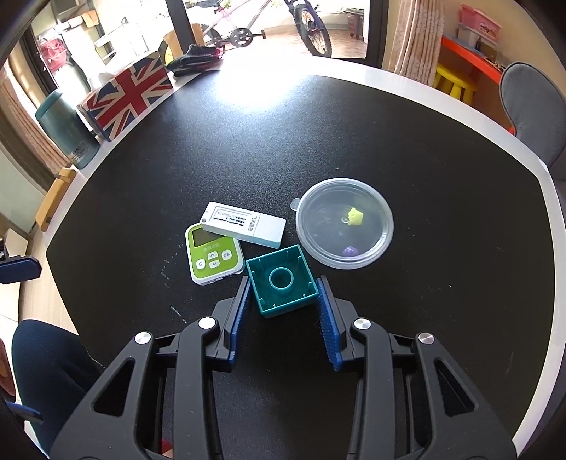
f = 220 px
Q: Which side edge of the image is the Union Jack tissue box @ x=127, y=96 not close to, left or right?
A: right
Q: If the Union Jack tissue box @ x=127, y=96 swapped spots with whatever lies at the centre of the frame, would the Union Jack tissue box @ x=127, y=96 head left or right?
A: right
